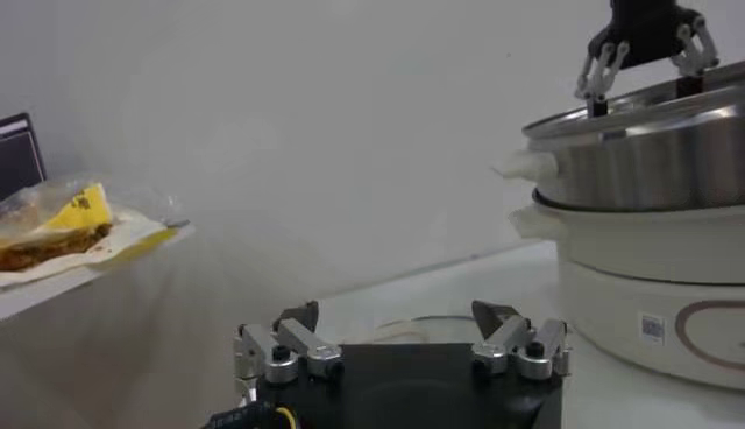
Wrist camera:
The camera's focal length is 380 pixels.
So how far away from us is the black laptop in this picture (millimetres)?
654 mm
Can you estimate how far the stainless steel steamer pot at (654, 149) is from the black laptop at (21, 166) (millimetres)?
895 mm
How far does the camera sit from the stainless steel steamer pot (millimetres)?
256 mm
